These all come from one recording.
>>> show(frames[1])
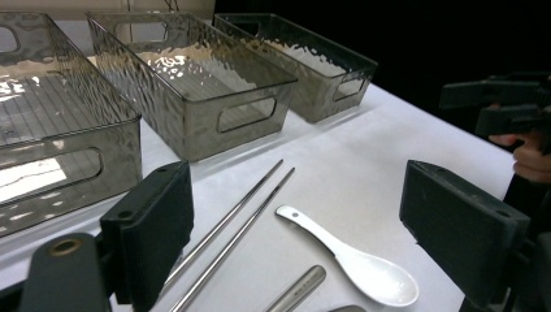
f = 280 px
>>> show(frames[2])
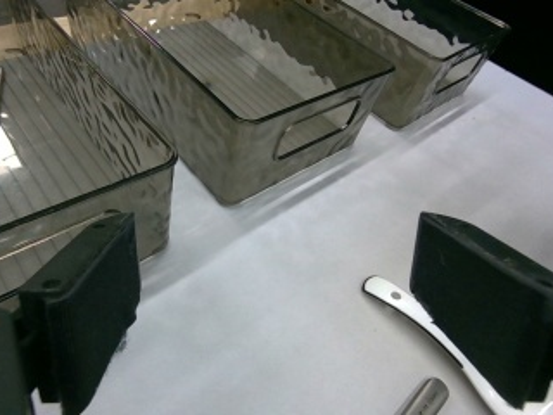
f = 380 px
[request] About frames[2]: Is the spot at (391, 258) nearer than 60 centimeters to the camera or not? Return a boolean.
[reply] true
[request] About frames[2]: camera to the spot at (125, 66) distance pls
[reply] The depth at the spot at (125, 66) is 28.5 centimeters.
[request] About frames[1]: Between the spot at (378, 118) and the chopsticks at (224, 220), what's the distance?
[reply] Going straight from the spot at (378, 118) to the chopsticks at (224, 220) covers 35.0 centimeters.
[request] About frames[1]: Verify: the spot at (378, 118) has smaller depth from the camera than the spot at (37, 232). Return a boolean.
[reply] false
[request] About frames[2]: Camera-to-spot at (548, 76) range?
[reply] Seen from the camera, the spot at (548, 76) lies at a depth of 59.8 centimeters.
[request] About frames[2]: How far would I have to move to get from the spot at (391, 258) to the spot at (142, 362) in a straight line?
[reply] The real-world distance between the spot at (391, 258) and the spot at (142, 362) is approximately 17.7 centimeters.
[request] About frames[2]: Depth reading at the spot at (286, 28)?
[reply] From where the picture was taken, the spot at (286, 28) is about 34.9 centimeters away.
